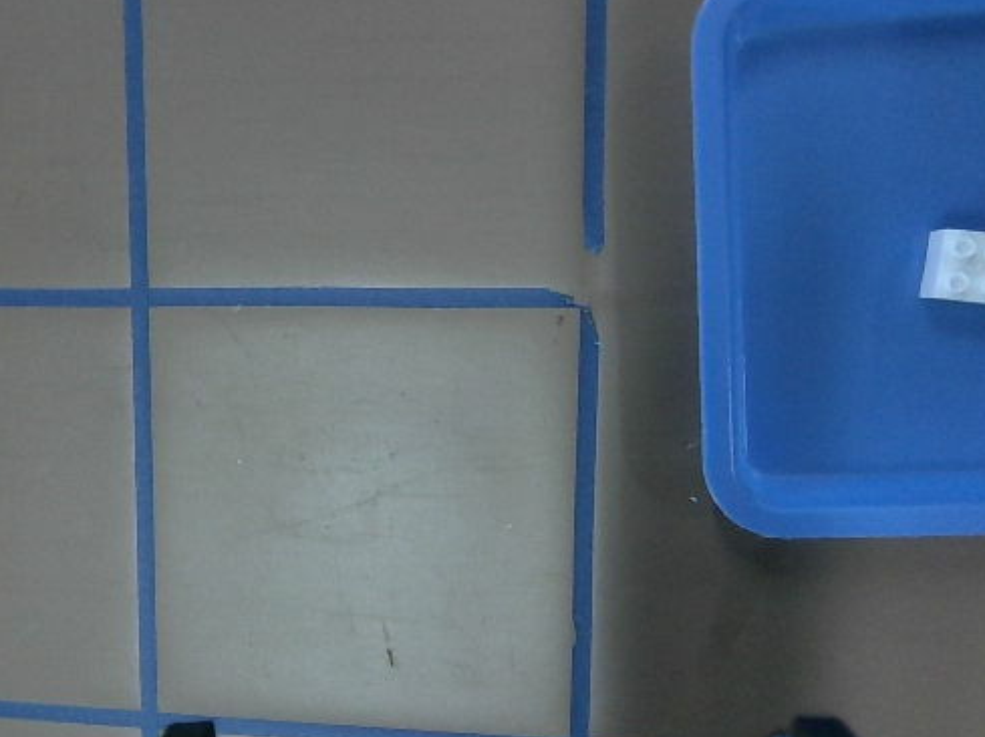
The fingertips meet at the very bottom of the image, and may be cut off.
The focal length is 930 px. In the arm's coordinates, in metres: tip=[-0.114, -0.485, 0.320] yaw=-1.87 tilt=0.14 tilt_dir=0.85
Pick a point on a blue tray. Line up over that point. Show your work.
Blue tray: pixel (885, 89)
Where the gripper would land: (546, 467)
Offset right in the image ≈ 0.163 m
Offset up in the image ≈ 0.181 m
Image right, in the arm's axes = (cos(yaw), sin(yaw)) = (cos(-1.87), sin(-1.87)) = (-0.295, -0.956)
Image up, in the arm's axes = (-sin(yaw), cos(yaw)) = (0.956, -0.295)
Move = offset right * image right + offset up * image up = 0.163 * (-0.295, -0.956) + 0.181 * (0.956, -0.295) = (0.125, -0.209) m
New position = tip + move = (-0.114, -0.485) + (0.125, -0.209) = (0.011, -0.694) m
Distance to move = sqrt(0.125^2 + (-0.209)^2) = 0.244 m
Lined up already (within 0.02 m)? 0.244 >= 0.02, so no
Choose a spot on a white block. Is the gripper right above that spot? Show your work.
White block: pixel (969, 268)
Where the gripper would land: (546, 467)
Offset right in the image ≈ 0.196 m
Offset up in the image ≈ 0.095 m
Image right, in the arm's axes = (cos(yaw), sin(yaw)) = (cos(-1.87), sin(-1.87)) = (-0.295, -0.956)
Image up, in the arm's axes = (-sin(yaw), cos(yaw)) = (0.956, -0.295)
Move = offset right * image right + offset up * image up = 0.196 * (-0.295, -0.956) + 0.095 * (0.956, -0.295) = (0.033, -0.215) m
New position = tip + move = (-0.114, -0.485) + (0.033, -0.215) = (-0.081, -0.700) m
Distance to move = sqrt(0.033^2 + (-0.215)^2) = 0.218 m
Lined up (within 0.02 m)? 0.218 >= 0.02, so no
